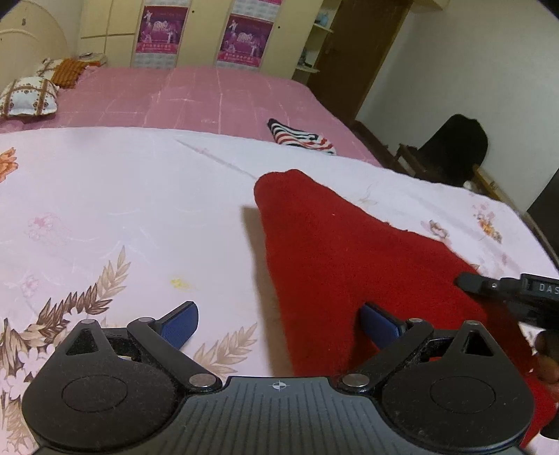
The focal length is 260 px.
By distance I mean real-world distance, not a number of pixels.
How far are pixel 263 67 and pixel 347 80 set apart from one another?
4.010 feet

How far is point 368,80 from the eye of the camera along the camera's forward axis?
2.685 m

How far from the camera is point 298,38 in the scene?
180.2 centimetres

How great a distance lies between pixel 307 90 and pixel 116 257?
6.017 ft

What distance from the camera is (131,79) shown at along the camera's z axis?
111.4 centimetres

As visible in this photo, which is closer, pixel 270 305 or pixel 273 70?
pixel 270 305

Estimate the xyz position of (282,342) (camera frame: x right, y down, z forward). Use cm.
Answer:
(0.1, 6.6, 17.1)

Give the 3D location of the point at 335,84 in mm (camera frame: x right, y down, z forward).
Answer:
(642, -1909, 2661)

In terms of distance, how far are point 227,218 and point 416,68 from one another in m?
3.155

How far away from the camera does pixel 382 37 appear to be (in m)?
2.196

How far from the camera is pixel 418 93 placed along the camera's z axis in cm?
222.0

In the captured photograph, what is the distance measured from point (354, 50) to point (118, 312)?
3296 mm

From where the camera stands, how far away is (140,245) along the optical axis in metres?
0.181

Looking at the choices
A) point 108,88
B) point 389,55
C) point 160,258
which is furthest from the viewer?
point 389,55

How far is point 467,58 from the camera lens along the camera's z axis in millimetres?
1519

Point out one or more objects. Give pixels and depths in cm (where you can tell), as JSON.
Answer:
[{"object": "floral bedsheet", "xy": [122, 196], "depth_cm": 20.6}, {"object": "red fleece garment", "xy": [349, 259]}, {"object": "striped folded cloth", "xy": [300, 137], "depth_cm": 94.2}, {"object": "pink bedspread", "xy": [175, 98], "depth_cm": 89.5}, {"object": "dark chair", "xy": [454, 151], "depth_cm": 177.5}]

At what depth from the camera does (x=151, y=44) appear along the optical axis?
58.84 inches
